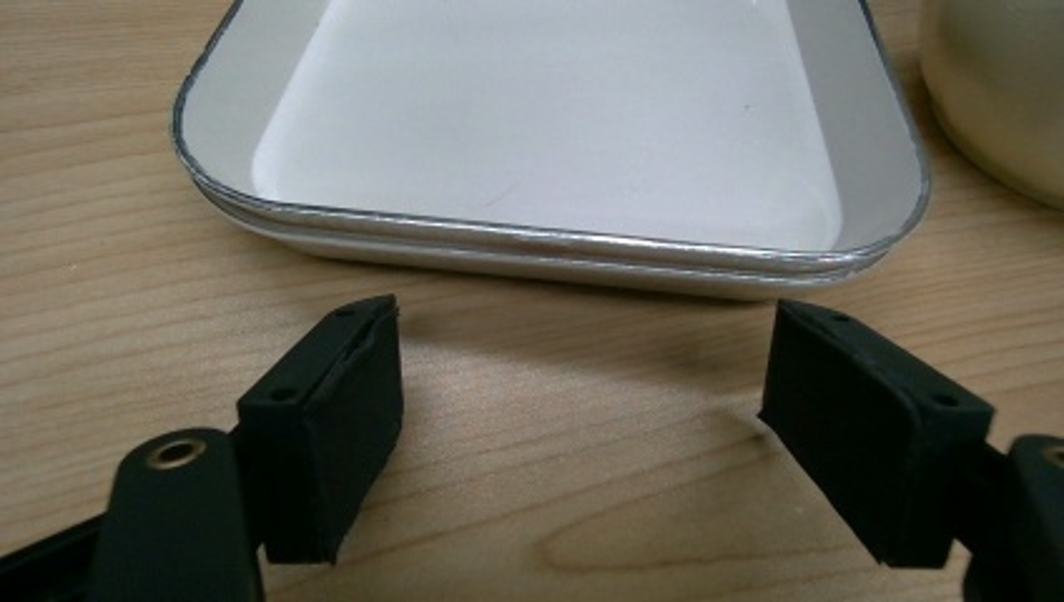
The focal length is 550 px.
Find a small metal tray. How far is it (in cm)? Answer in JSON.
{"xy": [663, 144], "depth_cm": 13.6}
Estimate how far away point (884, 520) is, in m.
0.066
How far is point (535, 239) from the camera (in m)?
0.095
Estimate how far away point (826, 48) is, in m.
0.145
